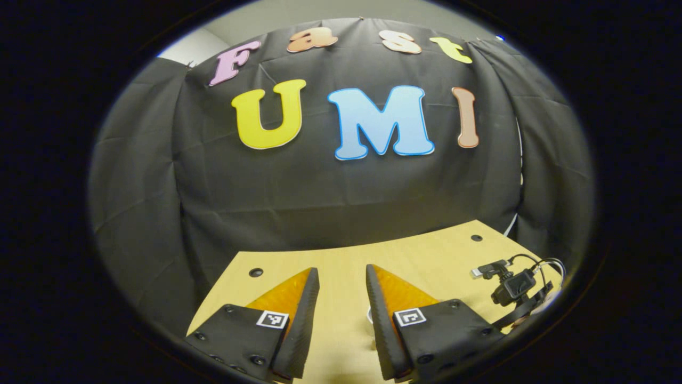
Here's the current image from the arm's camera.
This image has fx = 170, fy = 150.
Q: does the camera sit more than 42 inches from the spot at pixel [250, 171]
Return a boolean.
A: false
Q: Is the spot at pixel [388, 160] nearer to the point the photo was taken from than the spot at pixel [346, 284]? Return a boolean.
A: false
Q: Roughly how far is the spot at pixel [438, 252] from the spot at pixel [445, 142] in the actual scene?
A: 21.0 inches
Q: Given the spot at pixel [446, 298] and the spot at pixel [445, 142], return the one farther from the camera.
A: the spot at pixel [445, 142]
